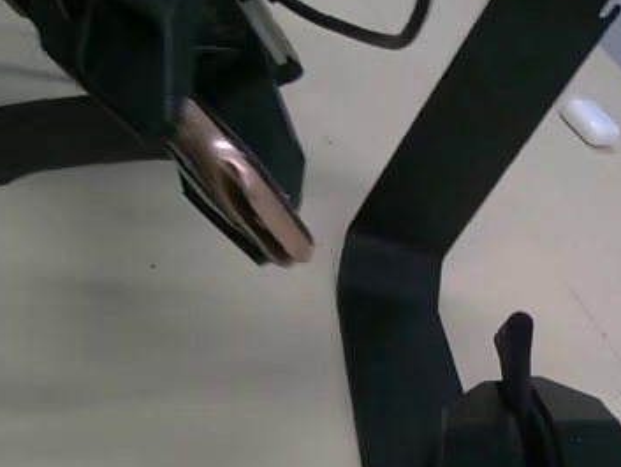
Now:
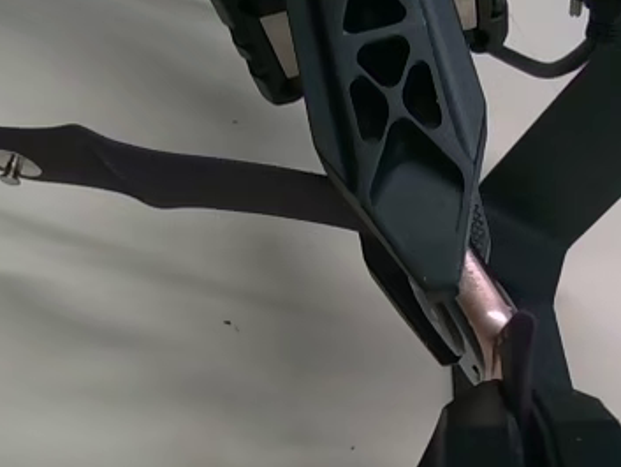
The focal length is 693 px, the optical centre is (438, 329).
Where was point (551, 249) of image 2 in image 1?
[428, 261]
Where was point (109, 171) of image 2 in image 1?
moved
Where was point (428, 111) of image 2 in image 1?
moved
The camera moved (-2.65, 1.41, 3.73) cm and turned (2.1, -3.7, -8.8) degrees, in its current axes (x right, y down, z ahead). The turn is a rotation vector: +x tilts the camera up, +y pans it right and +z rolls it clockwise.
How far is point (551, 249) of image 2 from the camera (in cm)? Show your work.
In image 1: (428, 261)
Lens distortion: small
Corrected for the turn = (428, 261) rotated by (-2.1, 3.7, 8.8) degrees = (481, 289)
Disparity in x = 481 - 551 = -70 px
Pixels from centre = 481 - 438 = 43 px
Depth = (focal length * move right - pixels from centre * move ahead) / disparity = (693 * (-2.65) - 43 * 3.73) / (-70) = (-1836.45 - 160.39) / (-70) = -1996.84 / (-70) = 28.5 cm
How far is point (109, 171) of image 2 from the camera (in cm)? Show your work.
In image 1: it moved, so can't triangulate
Depth: about 13.2 cm
